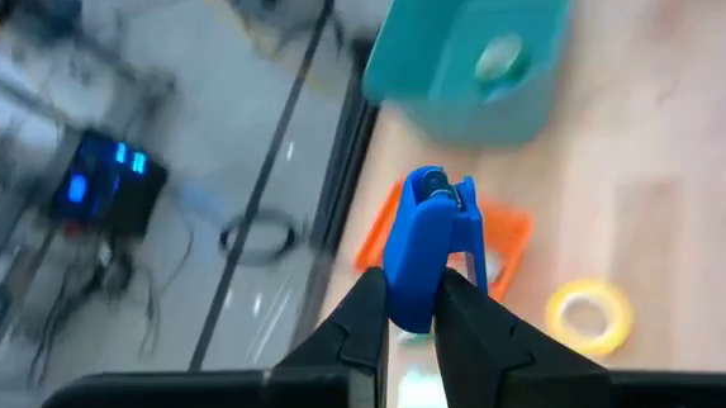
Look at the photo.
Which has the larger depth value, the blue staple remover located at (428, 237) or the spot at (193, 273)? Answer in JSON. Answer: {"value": "spot at (193, 273)"}
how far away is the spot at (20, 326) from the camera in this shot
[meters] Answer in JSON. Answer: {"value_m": 2.35}
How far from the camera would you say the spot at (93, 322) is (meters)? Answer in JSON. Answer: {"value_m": 2.29}
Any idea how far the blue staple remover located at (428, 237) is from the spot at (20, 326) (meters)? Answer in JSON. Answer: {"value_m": 3.08}
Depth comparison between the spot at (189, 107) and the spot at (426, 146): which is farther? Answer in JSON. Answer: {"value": "spot at (189, 107)"}
